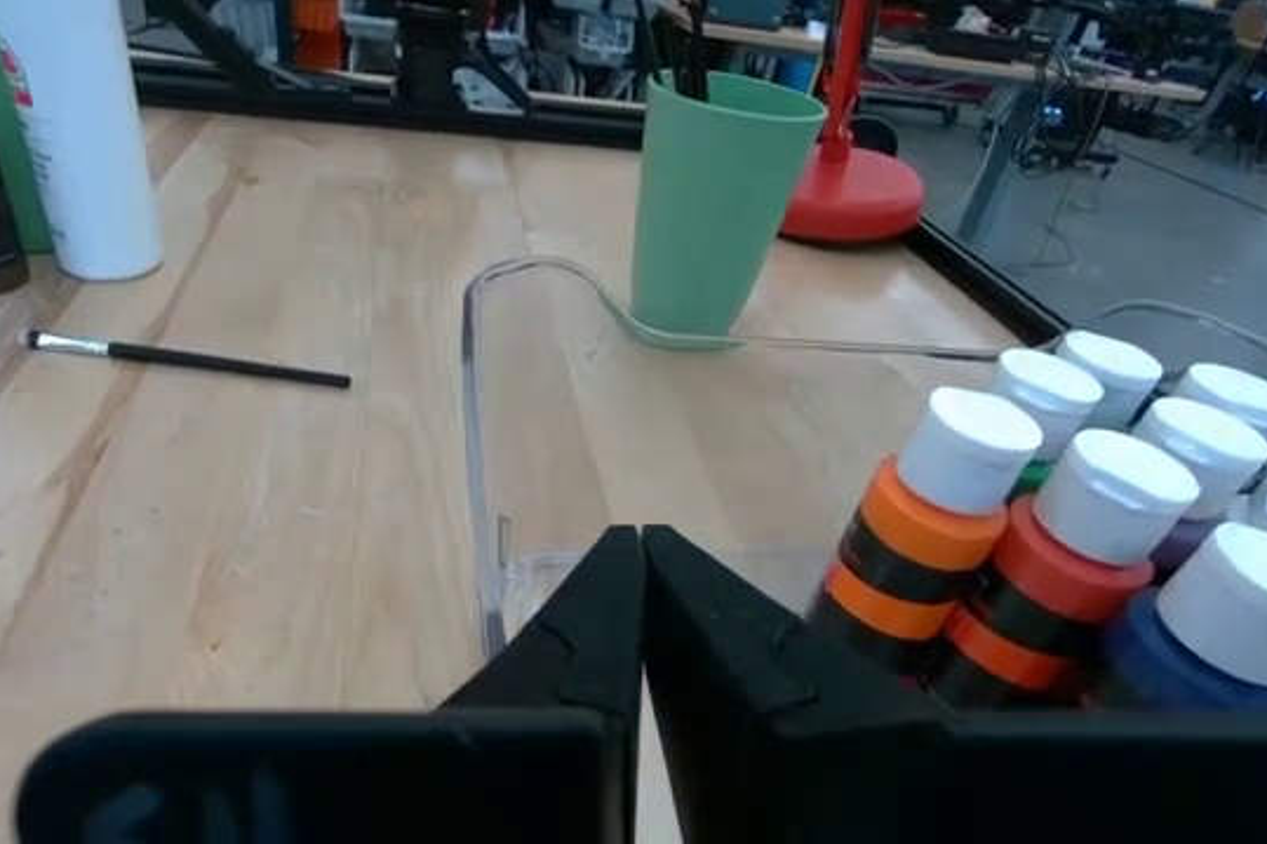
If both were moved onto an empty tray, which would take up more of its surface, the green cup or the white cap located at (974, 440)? The green cup.
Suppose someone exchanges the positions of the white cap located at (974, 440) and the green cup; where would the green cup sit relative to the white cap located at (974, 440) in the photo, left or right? Right.
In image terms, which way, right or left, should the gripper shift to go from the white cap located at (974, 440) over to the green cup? Left.
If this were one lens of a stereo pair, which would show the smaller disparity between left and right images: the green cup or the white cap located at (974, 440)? The green cup.
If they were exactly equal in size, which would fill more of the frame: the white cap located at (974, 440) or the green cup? The white cap.
